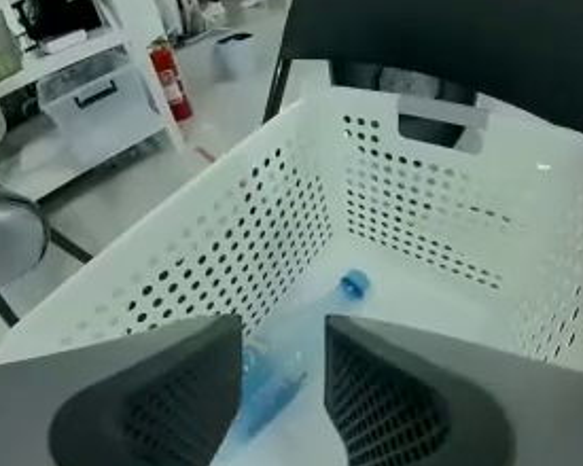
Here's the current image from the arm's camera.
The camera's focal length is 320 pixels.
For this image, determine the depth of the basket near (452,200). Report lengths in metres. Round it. 0.29 m
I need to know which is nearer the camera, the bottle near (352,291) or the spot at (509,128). The spot at (509,128)
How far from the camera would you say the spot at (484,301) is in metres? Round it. 0.33 m
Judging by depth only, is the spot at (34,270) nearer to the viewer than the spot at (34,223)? No
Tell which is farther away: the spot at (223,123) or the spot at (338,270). The spot at (223,123)
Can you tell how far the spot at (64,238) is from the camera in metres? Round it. 0.90 m
